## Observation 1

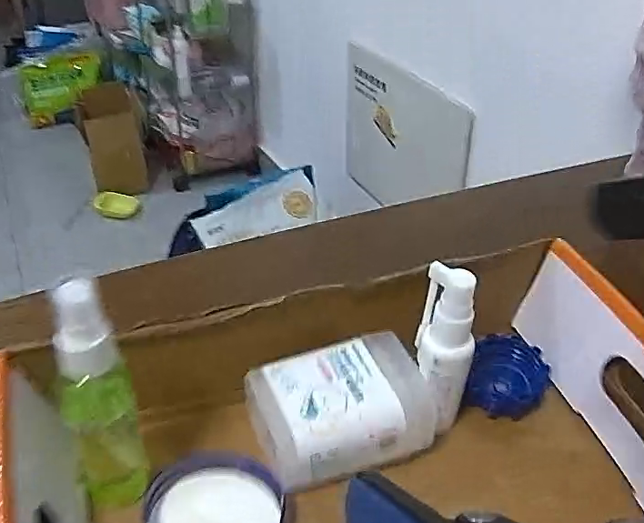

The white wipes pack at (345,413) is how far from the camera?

31.9 cm

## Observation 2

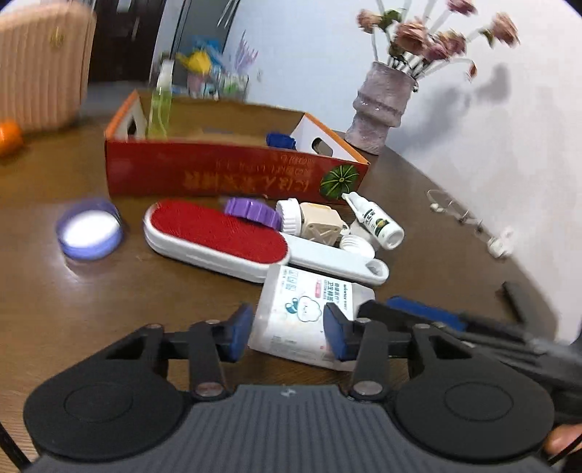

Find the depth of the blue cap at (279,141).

46.7 cm

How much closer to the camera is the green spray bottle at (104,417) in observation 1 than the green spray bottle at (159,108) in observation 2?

6.8 cm

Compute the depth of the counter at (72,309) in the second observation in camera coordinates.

14.9 cm

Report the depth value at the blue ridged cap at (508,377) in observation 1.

37.8 cm

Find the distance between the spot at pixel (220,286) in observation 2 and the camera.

21.6 cm

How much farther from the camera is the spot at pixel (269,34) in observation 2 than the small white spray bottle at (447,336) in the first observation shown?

118.5 cm

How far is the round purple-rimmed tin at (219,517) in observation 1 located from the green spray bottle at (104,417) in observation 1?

8.0 cm

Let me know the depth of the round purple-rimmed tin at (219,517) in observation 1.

31.1 cm

